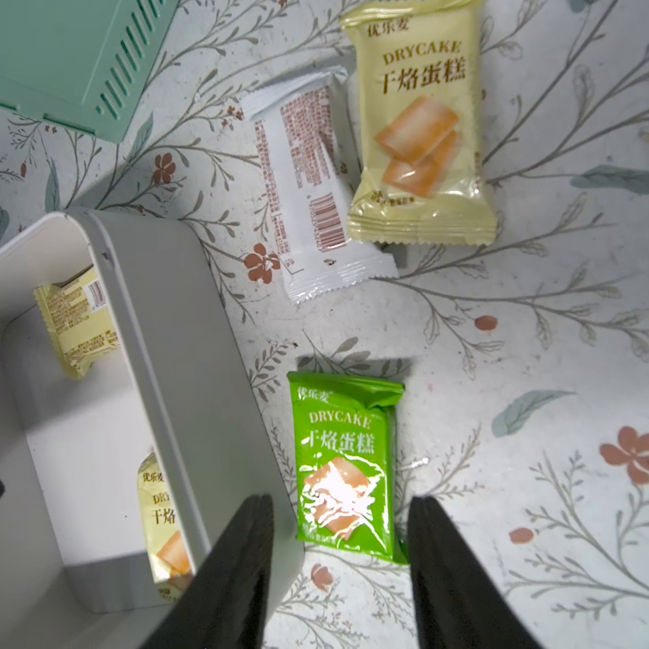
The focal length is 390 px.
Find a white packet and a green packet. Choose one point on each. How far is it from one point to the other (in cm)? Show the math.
White packet: at (297, 114), depth ≈ 16.2 cm
Green packet: at (343, 409), depth ≈ 16.4 cm
Difference across the image ≈ 11.6 cm
Depth difference = 16.4 - 16.2 = 0.2 cm
Total distance = √(difference across the image² + depth difference²) = √(11.6² + 0.2²) = 11.6 cm
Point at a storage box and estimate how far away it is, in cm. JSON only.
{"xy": [50, 580], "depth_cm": 24.6}
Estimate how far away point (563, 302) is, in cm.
14.2
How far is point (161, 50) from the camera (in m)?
0.204
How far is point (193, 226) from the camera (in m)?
0.204
